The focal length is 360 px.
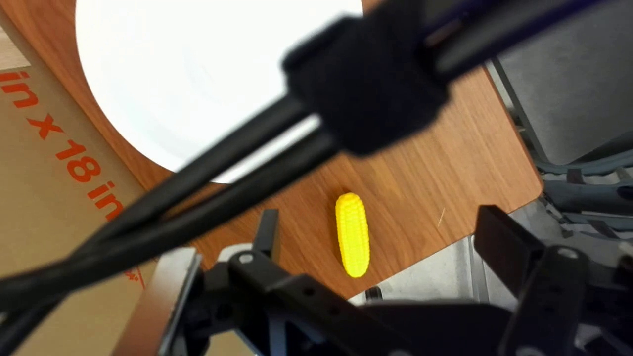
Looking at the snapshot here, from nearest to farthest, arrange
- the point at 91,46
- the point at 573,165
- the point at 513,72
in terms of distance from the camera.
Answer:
the point at 91,46
the point at 513,72
the point at 573,165

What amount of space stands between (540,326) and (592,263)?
59mm

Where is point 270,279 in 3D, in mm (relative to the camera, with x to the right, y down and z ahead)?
(-14, 29, 106)

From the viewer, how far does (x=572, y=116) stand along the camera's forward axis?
40.0 centimetres

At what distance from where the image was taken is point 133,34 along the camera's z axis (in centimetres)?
31.1

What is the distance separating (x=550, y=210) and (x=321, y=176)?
101.2 centimetres

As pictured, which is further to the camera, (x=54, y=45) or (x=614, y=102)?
(x=614, y=102)

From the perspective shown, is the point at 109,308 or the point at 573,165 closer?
the point at 109,308

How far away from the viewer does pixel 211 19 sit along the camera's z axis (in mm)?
335

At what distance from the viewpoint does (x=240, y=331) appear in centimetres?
11.5

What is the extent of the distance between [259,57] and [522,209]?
117.0 centimetres

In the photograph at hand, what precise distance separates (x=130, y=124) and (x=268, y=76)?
130 mm

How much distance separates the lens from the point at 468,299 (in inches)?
52.94

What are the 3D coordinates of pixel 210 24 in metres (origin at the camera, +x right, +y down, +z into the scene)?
(-0.099, -0.144, 0.336)

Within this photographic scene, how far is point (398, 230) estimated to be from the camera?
1.251ft

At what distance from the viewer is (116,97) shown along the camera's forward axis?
11.89 inches

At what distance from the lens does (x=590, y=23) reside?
1.231ft
